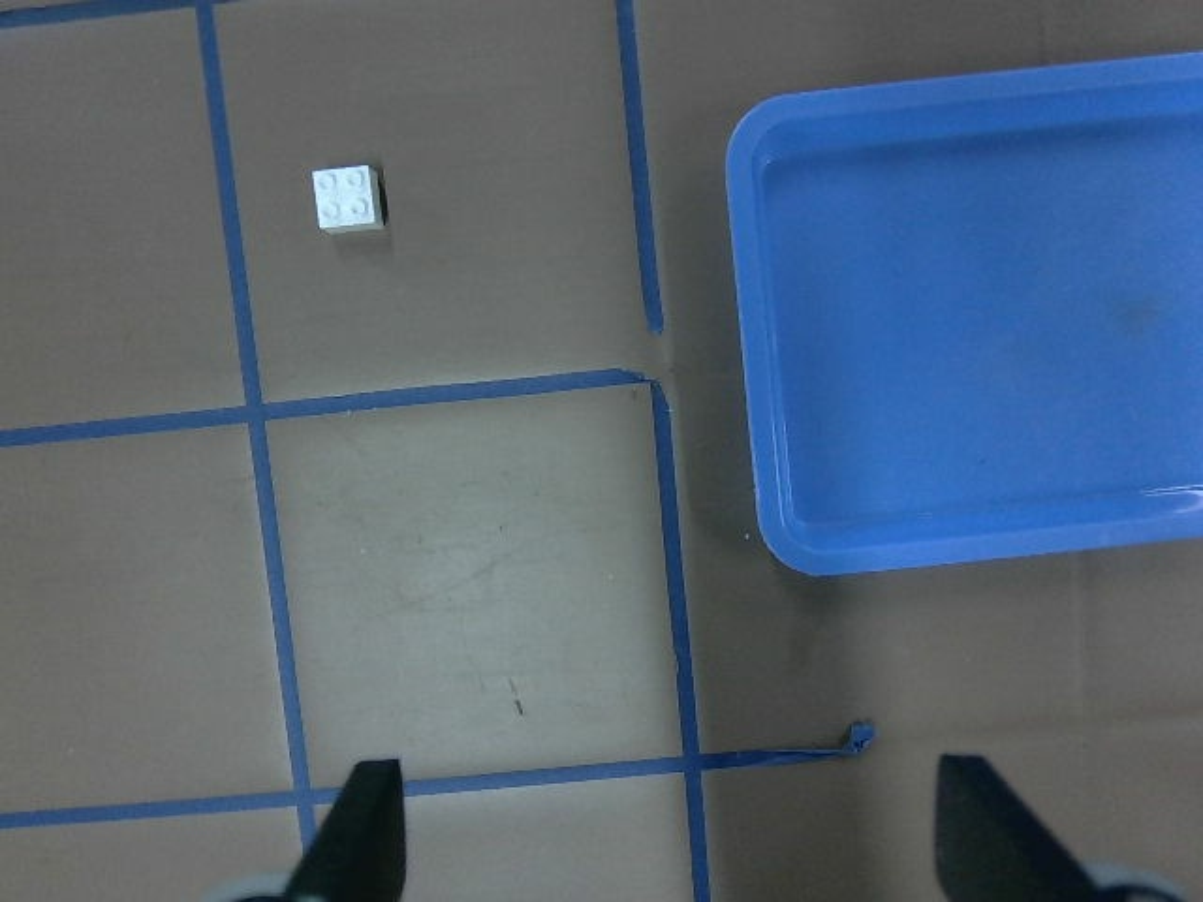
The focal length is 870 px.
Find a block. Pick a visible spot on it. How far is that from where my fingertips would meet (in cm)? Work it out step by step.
Where the fingertips would meet: pixel (673, 767), depth: about 16.0 cm
Block: pixel (348, 188), depth: about 49.3 cm
Ahead = object depth - fingertip depth = 49.3 - 16.0 = 33.3 cm
Right of the fingertips: about -15.8 cm
Down from the fingertips: about -20.8 cm
Distance = sqrt(ahead^2 + right^2 + down^2) = sqrt(33.3^2 + (-15.8)^2 + (-20.8)^2) = 42.3 cm
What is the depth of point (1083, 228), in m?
0.51
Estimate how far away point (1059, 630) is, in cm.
52.8
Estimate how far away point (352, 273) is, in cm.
51.6
